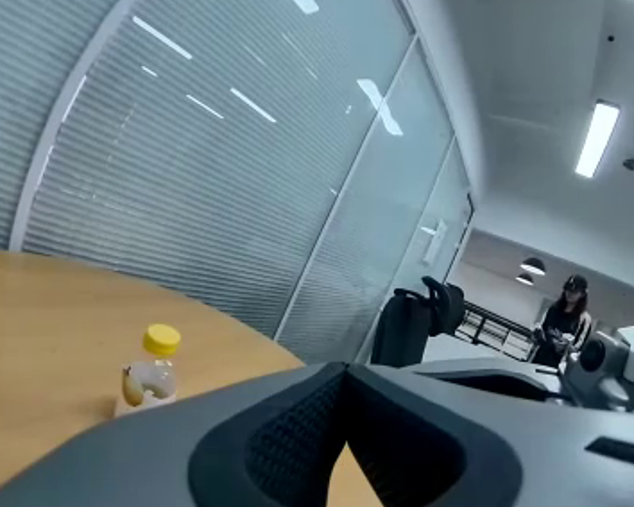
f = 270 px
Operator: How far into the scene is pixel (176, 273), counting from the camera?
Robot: Close to 0.92 meters.
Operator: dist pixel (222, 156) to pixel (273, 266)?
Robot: It comes to 0.54 meters.
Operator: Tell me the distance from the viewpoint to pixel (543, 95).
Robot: About 2.20 meters from the camera.
